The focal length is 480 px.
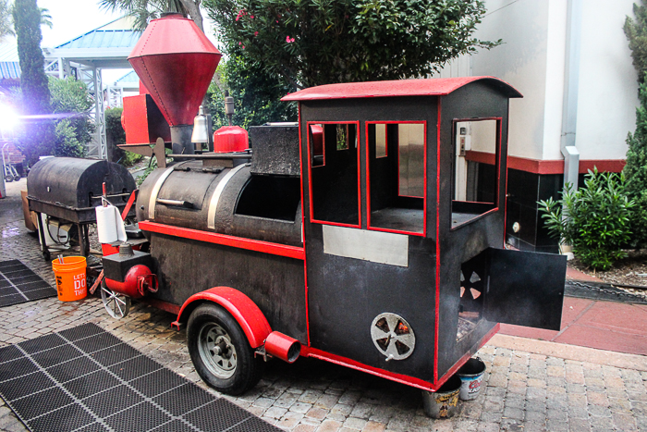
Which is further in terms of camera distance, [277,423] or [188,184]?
[188,184]

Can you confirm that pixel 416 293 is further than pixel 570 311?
No

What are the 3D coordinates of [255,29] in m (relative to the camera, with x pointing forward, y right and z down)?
(8.01, -1.13, -3.09)

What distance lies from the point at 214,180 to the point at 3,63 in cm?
3144

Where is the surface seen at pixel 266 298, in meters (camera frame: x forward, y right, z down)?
(4.21, -0.50, 0.72)

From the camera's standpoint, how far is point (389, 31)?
23.0 feet

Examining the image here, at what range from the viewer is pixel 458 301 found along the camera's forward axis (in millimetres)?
3500

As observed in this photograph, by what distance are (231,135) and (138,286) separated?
6.20 feet

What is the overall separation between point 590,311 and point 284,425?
417 cm

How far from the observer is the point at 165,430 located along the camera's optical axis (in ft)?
12.3

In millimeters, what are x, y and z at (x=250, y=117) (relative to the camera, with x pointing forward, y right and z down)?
(11297, -1717, -2310)

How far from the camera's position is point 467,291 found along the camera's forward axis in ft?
14.1

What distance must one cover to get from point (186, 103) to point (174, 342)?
280cm

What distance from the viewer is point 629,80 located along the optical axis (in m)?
7.55

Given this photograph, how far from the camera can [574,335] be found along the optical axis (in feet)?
17.3

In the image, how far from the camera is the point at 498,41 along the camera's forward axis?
8.14 m

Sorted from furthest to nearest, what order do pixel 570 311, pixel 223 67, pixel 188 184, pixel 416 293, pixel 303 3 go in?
pixel 223 67 > pixel 303 3 > pixel 570 311 > pixel 188 184 > pixel 416 293

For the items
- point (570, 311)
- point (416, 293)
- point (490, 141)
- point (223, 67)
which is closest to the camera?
point (416, 293)

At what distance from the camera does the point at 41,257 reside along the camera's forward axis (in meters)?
9.03

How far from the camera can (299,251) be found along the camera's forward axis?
12.7 ft

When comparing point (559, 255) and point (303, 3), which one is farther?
point (303, 3)

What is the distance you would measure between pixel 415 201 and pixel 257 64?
625 centimetres

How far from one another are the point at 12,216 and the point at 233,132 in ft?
35.4
